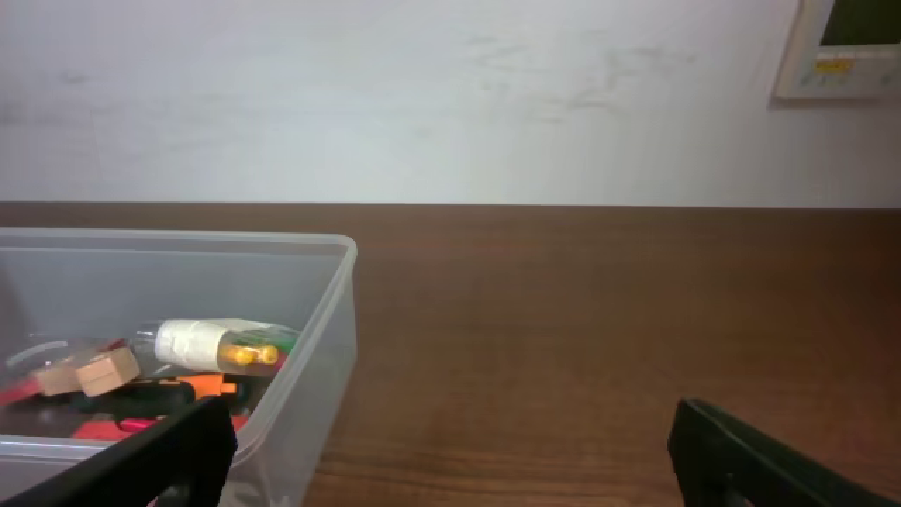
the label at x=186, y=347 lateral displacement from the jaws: Left 17.1 cm.
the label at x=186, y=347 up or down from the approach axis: Down.
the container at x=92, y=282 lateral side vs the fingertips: Left.
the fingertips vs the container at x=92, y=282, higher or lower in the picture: Lower.
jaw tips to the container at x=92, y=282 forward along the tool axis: 24.7 cm.
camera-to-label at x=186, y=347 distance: 29.7 cm.
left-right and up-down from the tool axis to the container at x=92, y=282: Left 28.6 cm and down 10.2 cm.
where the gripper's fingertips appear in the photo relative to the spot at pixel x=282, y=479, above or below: Above.
